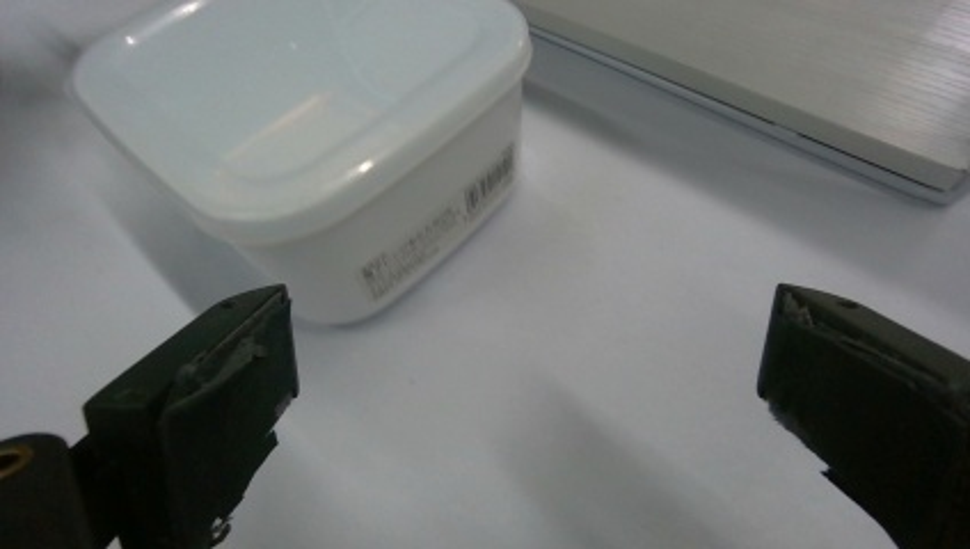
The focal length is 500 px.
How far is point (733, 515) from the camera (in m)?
0.13
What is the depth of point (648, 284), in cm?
17.0
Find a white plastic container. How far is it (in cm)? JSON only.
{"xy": [392, 124], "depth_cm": 12.7}
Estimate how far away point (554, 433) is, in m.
0.14
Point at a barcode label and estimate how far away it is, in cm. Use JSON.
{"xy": [392, 268], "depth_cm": 15.6}
